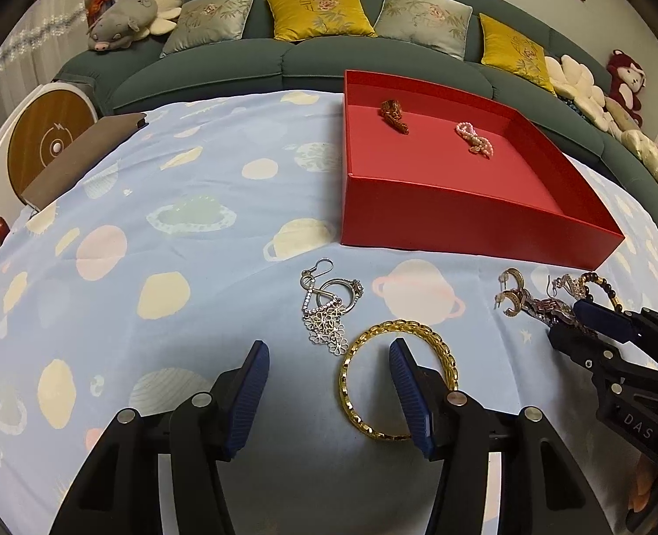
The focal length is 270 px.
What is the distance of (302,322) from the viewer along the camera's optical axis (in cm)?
13.1

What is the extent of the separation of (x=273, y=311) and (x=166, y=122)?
1.054ft

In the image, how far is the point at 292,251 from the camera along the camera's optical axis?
0.157 meters

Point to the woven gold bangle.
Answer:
(345, 384)

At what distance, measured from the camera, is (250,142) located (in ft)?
0.760

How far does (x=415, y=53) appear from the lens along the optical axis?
2.288ft

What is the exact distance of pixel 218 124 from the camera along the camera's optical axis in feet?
0.835

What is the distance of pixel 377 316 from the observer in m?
0.135

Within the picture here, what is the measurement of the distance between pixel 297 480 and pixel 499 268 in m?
0.169

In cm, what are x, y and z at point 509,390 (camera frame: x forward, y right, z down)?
(11.0, 9.6, 6.4)

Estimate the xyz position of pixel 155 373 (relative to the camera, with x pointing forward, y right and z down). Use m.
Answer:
(0.108, -0.086, 0.052)

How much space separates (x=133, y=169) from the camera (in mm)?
210

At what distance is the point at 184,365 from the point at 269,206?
115 mm

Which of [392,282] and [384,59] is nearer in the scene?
[392,282]

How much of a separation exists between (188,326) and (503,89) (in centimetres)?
109.4

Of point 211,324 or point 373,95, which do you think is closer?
point 211,324

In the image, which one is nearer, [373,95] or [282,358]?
[282,358]

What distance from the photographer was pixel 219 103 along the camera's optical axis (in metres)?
0.306
